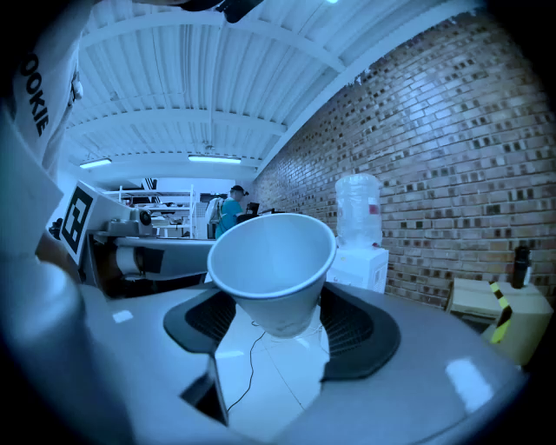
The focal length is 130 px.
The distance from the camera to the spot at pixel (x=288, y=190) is 80.9 in.
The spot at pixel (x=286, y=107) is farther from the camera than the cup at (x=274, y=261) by 64.4 in.
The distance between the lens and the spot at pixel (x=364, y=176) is 25.8 in.
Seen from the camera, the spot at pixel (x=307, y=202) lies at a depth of 64.9 in.
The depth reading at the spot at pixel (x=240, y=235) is 3.5 in.
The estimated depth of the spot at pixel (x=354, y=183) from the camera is 26.5 in.
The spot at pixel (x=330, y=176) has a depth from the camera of 50.3 in.
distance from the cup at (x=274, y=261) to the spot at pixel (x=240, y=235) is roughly 1.3 in
